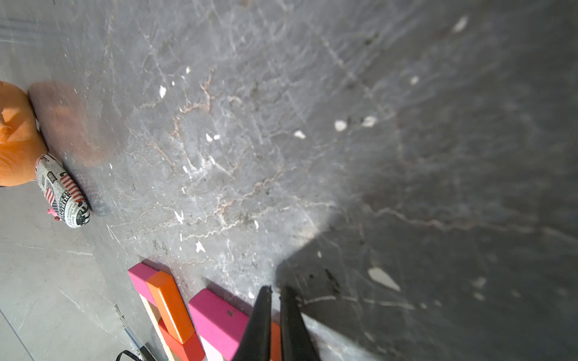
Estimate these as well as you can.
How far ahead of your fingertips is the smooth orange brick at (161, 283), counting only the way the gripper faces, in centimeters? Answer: Looks like 6.3 cm.
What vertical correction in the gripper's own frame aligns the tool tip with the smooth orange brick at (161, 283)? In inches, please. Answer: Go 2.9 in down.
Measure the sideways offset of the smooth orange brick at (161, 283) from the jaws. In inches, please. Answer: Looks like 4.2 in left.
